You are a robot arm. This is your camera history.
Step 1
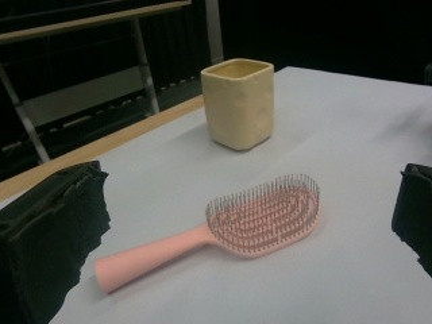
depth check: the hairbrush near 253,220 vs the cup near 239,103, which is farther the cup
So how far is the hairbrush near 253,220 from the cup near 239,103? about 0.162 m
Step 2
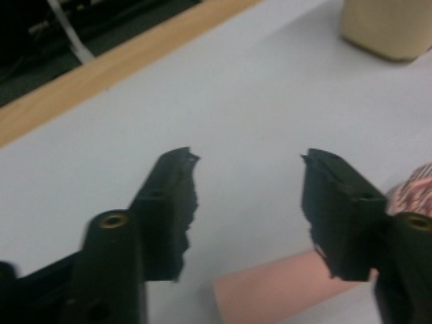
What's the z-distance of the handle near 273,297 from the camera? about 0.145 m
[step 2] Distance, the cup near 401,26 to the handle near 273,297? about 0.227 m
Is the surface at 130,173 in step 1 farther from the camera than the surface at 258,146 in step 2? yes
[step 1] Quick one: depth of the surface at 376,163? about 0.375 m
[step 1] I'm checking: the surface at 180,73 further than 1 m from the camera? yes
